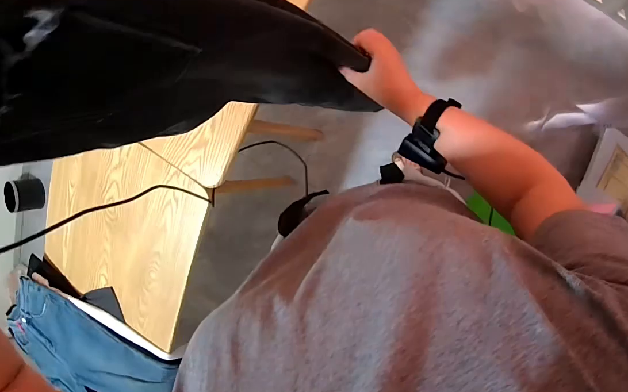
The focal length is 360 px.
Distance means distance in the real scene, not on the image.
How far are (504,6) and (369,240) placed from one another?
1.38 meters

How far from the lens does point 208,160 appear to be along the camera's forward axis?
713mm

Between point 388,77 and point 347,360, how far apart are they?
0.35 metres

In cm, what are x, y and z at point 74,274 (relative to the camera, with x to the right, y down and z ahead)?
(-74.0, 27.1, 91.0)

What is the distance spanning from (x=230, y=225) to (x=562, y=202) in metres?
1.38

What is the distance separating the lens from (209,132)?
27.41 inches

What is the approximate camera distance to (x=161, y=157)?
0.75 meters

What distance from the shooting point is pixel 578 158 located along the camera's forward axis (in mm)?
986

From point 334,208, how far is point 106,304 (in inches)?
33.92

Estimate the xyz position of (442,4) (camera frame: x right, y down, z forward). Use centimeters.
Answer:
(51.6, -72.6, 116.7)

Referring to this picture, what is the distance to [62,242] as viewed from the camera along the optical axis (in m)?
0.92

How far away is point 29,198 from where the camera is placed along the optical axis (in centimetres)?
186.6

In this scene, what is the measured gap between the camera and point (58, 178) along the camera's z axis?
0.88 m

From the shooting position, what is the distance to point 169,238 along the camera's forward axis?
777 mm

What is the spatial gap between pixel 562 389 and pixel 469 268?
97mm

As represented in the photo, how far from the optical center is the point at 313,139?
141.0 centimetres

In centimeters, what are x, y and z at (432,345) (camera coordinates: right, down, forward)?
(6.4, 8.2, 17.1)
